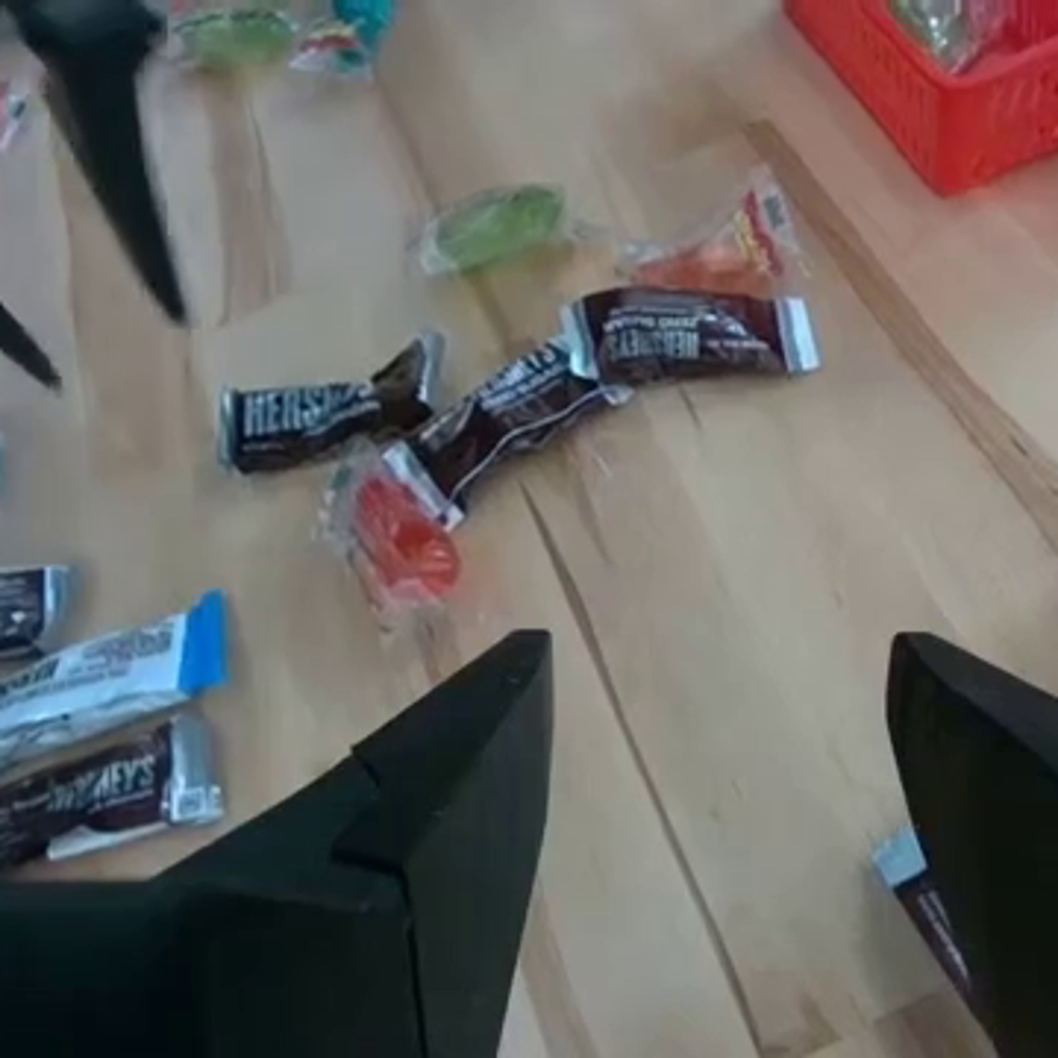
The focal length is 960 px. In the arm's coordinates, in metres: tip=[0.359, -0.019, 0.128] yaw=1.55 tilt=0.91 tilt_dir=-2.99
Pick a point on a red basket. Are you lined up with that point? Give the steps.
Red basket: pixel (971, 121)
Spot straight below the gripper: (827, 883)
Offset right in the image ≈ 0.061 m
Offset up in the image ≈ 0.196 m
Image right, in the arm's axes = (cos(yaw), sin(yaw)) = (cos(1.55), sin(1.55)) = (0.021, 1.000)
Image up, in the arm's axes = (-sin(yaw), cos(yaw)) = (-1.000, 0.021)
Move = offset right × image right + offset up × image up = 0.061 × (0.021, 1.000) + 0.196 × (-1.000, 0.021) = (-0.195, 0.065) m
New position = tip + move = (0.359, -0.019) + (-0.195, 0.065) = (0.164, 0.046) m
Length of the move = √((-0.195)² + 0.065²) = 0.206 m
Lined up (within 0.02 m)? 0.206 ≥ 0.02, so no
